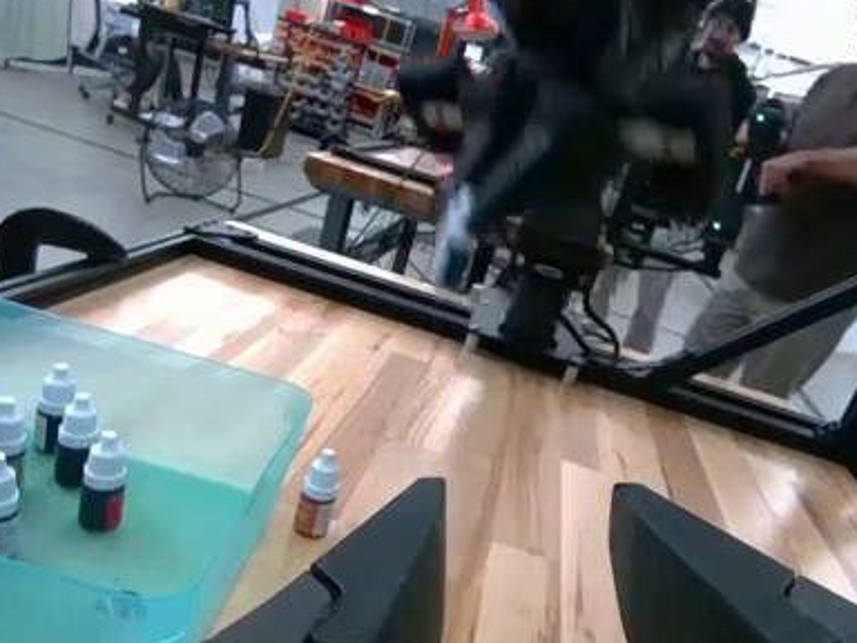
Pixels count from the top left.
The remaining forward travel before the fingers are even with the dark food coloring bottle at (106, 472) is 19.8 centimeters.
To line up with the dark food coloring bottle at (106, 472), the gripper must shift left.
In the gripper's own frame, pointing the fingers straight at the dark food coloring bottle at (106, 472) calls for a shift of 17.9 centimeters left and 8.9 centimeters down.
